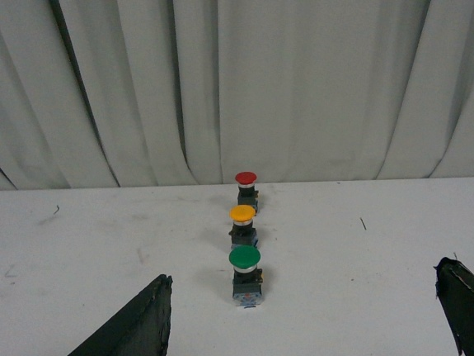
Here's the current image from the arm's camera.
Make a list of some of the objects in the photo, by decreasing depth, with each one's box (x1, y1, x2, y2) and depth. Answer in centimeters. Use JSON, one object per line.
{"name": "red push button", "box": [235, 172, 257, 185], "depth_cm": 58.2}
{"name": "yellow push button", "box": [229, 205, 256, 222], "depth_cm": 48.4}
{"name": "green push button", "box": [229, 245, 260, 270], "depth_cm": 40.1}

